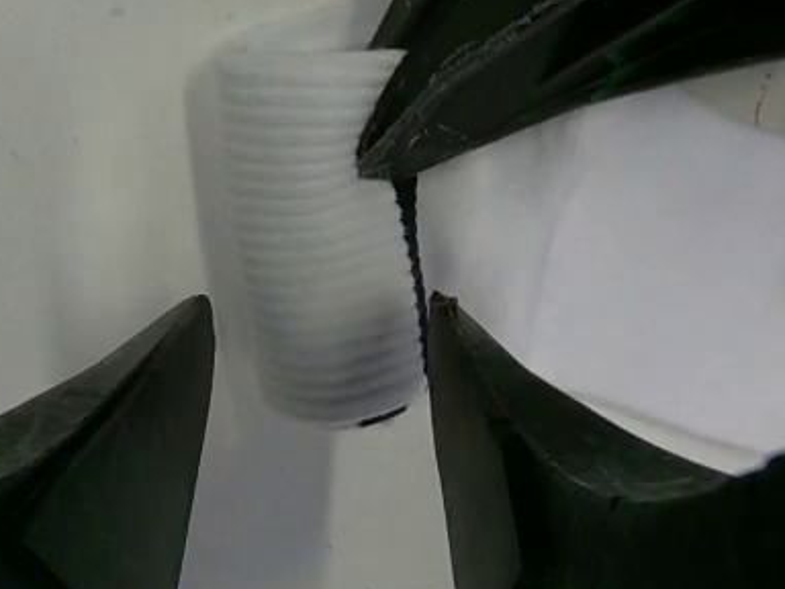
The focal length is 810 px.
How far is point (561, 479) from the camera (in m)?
0.07
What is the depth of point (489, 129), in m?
0.15
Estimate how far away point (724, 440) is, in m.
0.23
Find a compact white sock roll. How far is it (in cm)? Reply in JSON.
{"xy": [317, 240], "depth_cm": 14.9}
